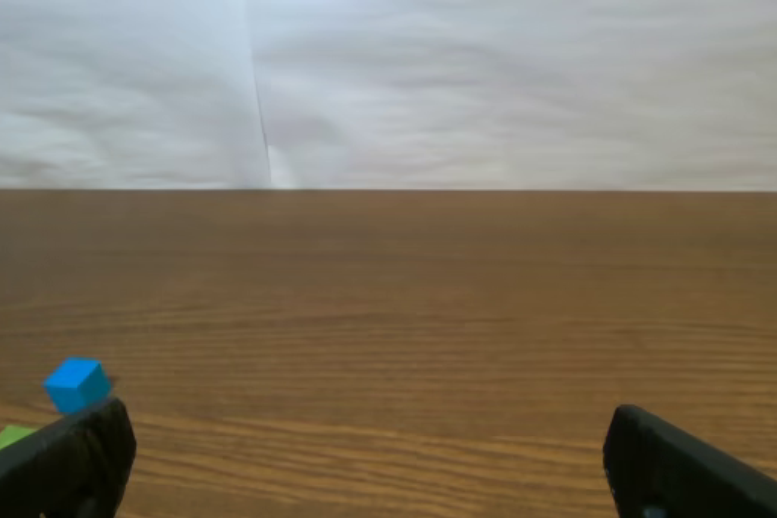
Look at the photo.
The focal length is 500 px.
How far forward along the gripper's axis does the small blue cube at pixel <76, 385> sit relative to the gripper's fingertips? 7.1 in
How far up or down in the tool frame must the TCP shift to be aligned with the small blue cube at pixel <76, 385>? 5.8 in down
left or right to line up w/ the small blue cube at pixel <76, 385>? left
